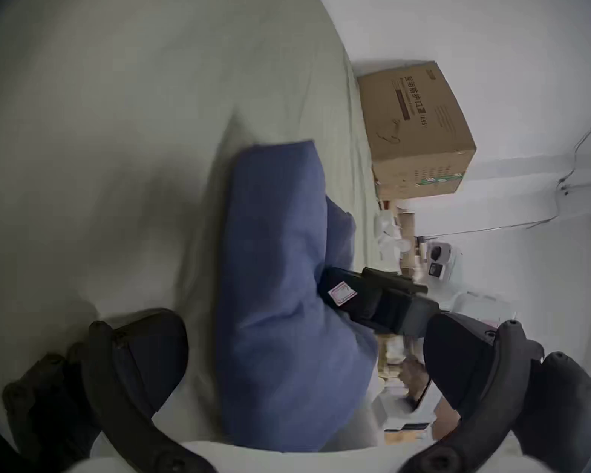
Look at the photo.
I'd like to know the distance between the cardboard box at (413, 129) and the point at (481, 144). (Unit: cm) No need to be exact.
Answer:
They're about 136 cm apart.
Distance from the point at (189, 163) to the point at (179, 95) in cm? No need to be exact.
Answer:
Roughly 4 cm.
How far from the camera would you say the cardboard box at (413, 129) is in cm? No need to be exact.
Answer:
About 78 cm.
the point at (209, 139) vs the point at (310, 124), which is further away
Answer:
I'd go with the point at (310, 124).
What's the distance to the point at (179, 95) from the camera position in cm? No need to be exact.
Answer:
Its depth is about 8 cm.
